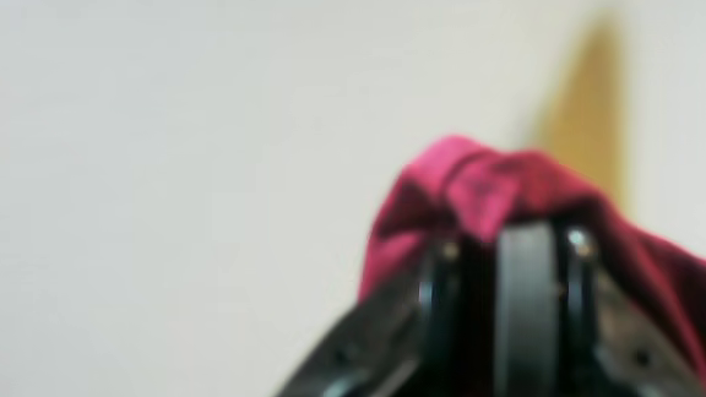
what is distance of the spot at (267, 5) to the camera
17 in

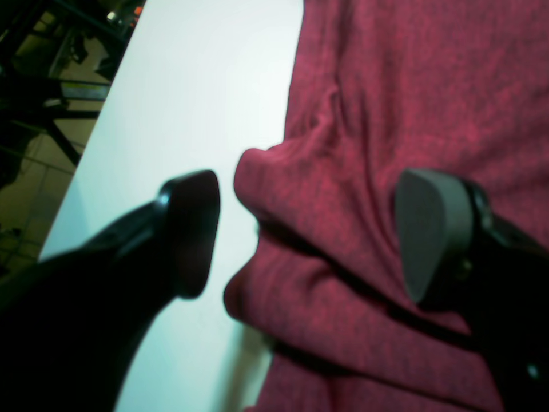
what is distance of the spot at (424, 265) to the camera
3 in

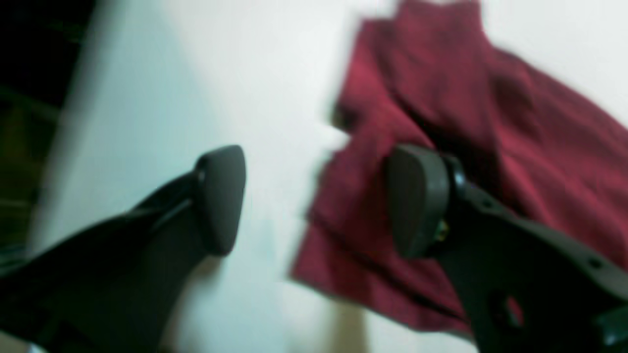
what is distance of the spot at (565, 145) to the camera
6 in

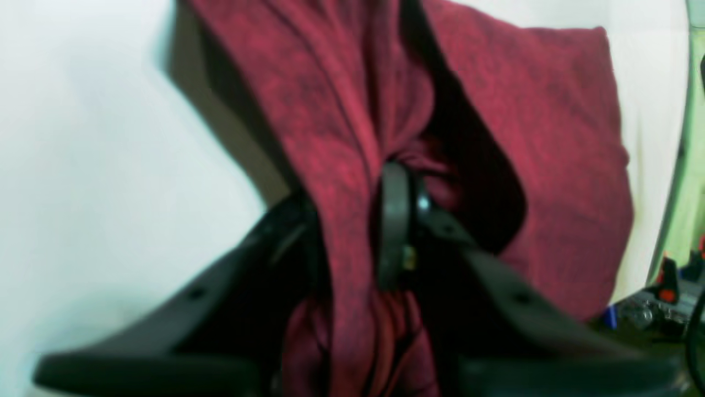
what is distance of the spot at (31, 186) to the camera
3 in

